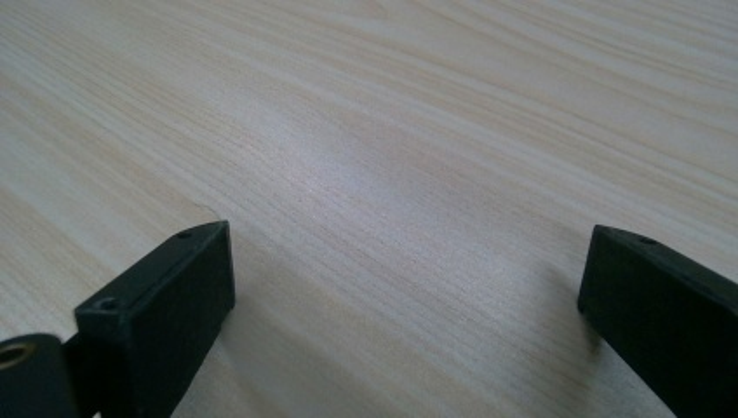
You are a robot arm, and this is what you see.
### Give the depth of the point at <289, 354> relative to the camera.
About 3.7 inches

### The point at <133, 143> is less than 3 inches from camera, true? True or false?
False

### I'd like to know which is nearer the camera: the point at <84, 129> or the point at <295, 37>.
The point at <84, 129>

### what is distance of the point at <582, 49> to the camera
About 5.6 inches

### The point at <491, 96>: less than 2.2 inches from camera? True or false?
False

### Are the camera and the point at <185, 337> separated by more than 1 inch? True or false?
True

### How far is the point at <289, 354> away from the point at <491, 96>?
About 4.2 inches

